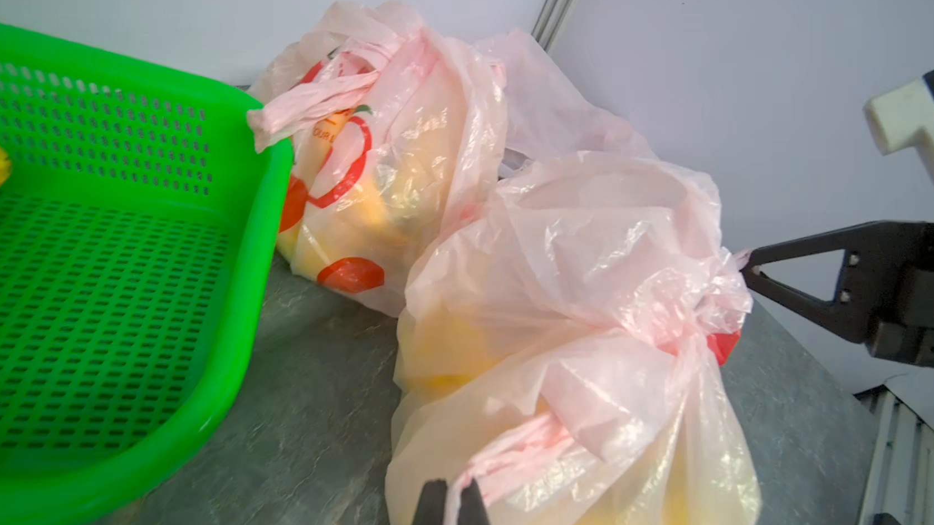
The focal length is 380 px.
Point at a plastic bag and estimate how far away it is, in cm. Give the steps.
Location: (384, 96)
Edge pixels: (284, 255), (447, 38)
Size in the image = √((447 − 284)² + (255 − 38)²) = 271 px
Actual size ≈ 19.0 cm
Depth = focal length × actual size ÷ size in the image = 380 × 19.0 ÷ 271 = 26.6 cm
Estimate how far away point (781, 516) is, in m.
0.340
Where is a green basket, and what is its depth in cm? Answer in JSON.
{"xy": [75, 346], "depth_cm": 23.7}
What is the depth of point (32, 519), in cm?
12.7
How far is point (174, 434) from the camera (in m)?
0.152
